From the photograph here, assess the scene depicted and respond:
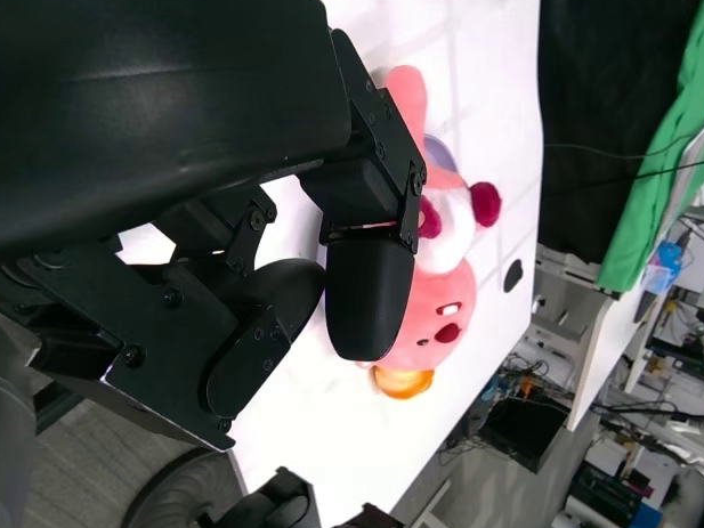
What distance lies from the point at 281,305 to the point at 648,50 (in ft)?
2.811

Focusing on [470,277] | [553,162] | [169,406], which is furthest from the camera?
[553,162]

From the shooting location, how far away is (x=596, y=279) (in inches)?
40.39

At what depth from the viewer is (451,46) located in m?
0.410

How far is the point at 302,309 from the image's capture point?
121 millimetres

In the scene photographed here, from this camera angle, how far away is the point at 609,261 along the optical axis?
0.966 m

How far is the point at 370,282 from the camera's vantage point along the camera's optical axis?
12.9 cm

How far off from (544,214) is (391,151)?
0.997 meters

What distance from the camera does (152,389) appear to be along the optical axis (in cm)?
7.8

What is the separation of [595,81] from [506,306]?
1.404 ft

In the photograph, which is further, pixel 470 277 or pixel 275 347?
pixel 470 277

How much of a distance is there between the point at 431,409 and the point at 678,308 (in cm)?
252.6

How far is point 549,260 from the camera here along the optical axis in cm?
109.4

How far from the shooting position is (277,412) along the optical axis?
1.378 feet

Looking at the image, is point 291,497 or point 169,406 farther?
point 291,497

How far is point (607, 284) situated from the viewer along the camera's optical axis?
100.2 centimetres

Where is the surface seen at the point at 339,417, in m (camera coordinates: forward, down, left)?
(0.502, 0.172, 0.014)

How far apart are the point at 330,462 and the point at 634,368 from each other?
2850 millimetres

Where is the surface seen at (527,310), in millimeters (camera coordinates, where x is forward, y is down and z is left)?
(857, 90, -335)

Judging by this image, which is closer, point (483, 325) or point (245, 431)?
point (245, 431)

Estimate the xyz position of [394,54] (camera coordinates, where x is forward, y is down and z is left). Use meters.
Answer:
(0.363, -0.169, -0.034)

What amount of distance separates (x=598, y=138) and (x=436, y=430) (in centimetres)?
61.5

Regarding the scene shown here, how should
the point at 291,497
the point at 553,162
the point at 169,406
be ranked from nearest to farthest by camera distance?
1. the point at 169,406
2. the point at 291,497
3. the point at 553,162
